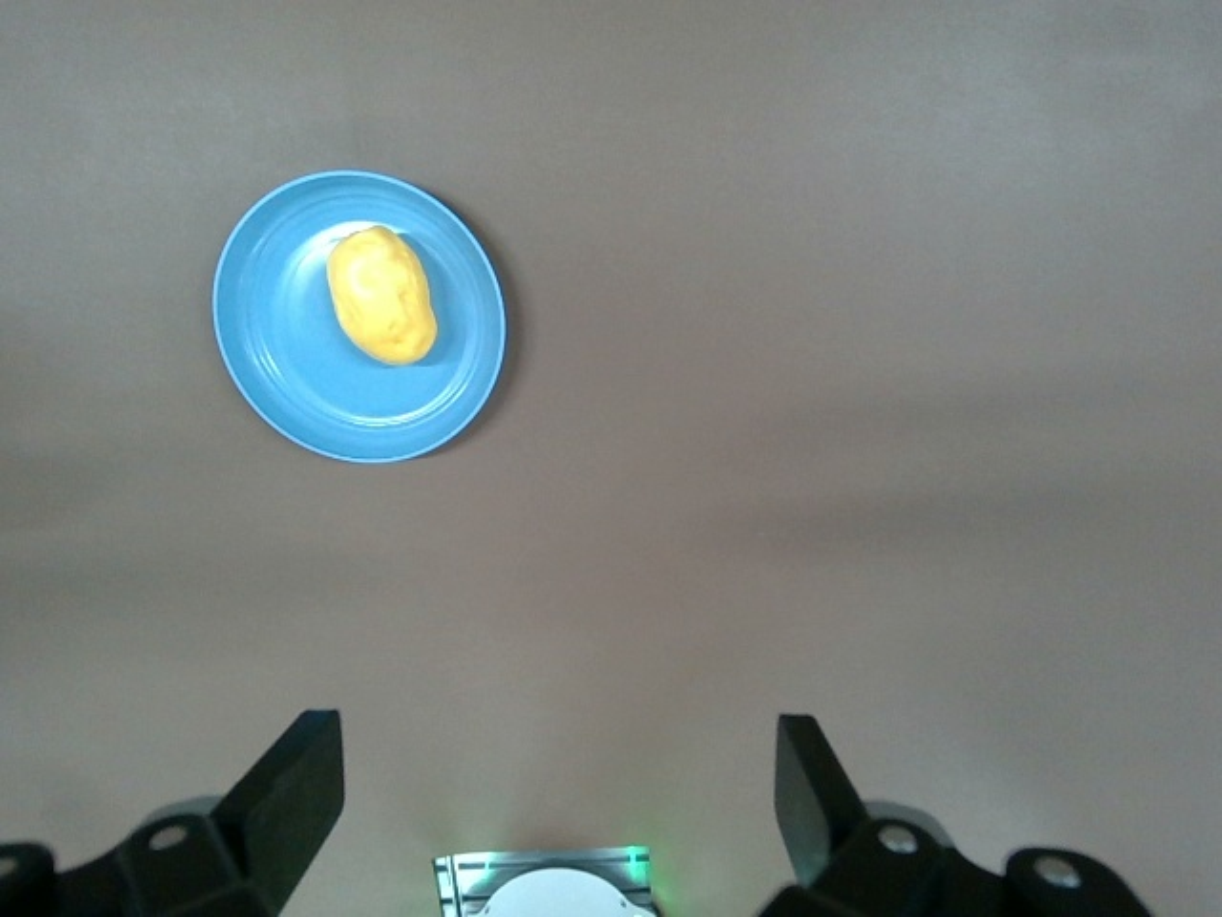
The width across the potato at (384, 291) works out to 6 centimeters.
